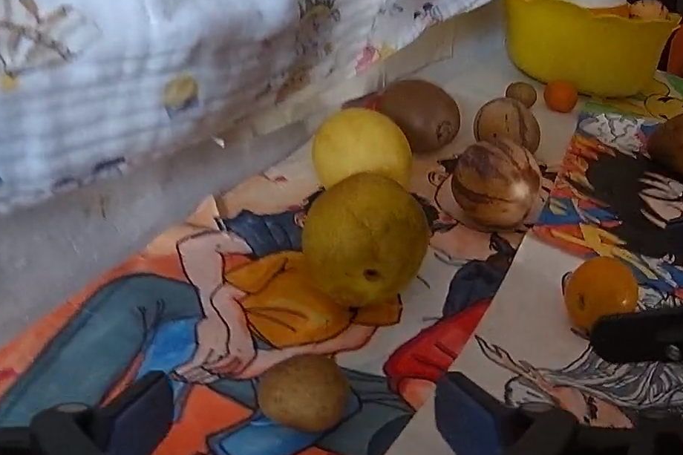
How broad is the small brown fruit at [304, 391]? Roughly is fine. From the image, the width of the small brown fruit at [304, 391] is estimated at 3 cm.
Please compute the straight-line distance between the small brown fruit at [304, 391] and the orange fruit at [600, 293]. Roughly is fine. The distance of the small brown fruit at [304, 391] from the orange fruit at [600, 293] is about 13 cm.
